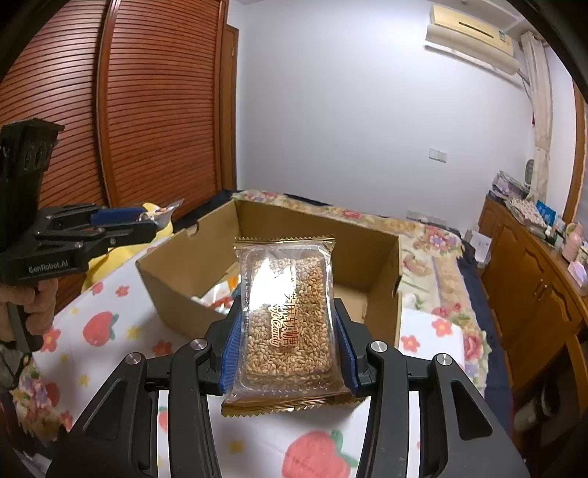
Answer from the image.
1. How far would I have to move to get from the surface at (397, 66) to the surface at (415, 371) in a straight line? No need to be exact.
215 cm
2. Give the range difference of the surface at (397, 66) relative to the surface at (415, 371). No need to be exact.
123 cm
3. Between the surface at (372, 320) and the surface at (326, 165), how far is it? No need to be exact.
193 cm
4. For this image, is the surface at (394, 283) less than 40 cm away from the camera? True or false?
true
5. Say whether the surface at (383, 154) is located less than 300 cm from the camera that shot this. True or false?
true
6. How far off is the surface at (382, 300) from the surface at (394, 283)? No need to be exact.
4 cm
7. the surface at (326, 165) or the surface at (372, 320) nearer to camera
the surface at (372, 320)
